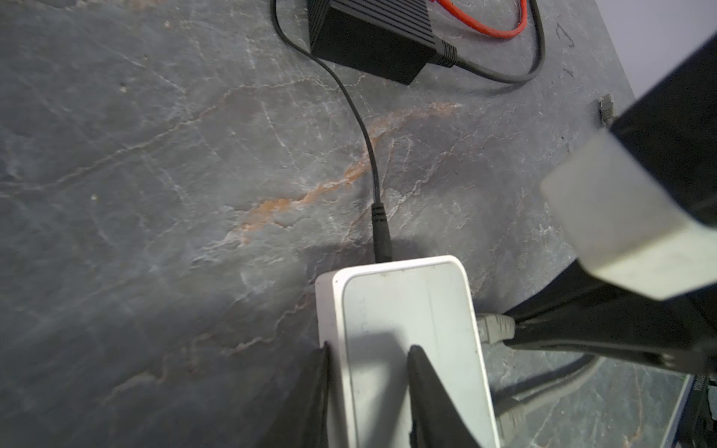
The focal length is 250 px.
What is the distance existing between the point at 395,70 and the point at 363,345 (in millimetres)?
144

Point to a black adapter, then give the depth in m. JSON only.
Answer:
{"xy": [372, 38], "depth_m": 0.131}

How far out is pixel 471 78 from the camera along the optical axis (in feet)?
0.675

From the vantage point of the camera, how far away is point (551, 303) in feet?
0.417

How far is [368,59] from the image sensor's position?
0.144 metres

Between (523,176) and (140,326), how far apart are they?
9.91 inches

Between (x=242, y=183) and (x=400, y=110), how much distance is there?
4.10 inches

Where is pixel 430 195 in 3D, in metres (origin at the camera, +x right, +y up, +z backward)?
(0.041, 0.015, -0.155)

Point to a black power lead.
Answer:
(382, 232)

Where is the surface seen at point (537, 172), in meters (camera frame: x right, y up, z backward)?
(0.154, 0.039, -0.223)

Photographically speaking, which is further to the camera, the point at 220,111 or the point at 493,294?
the point at 493,294

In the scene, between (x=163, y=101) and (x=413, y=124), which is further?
(x=413, y=124)

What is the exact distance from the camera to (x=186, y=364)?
0.277 ft

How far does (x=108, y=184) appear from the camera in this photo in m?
0.085

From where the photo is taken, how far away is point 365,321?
0.092 metres

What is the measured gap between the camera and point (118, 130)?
0.090m

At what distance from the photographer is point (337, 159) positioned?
129mm

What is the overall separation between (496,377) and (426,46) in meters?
0.182

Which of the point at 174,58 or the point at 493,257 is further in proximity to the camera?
the point at 493,257
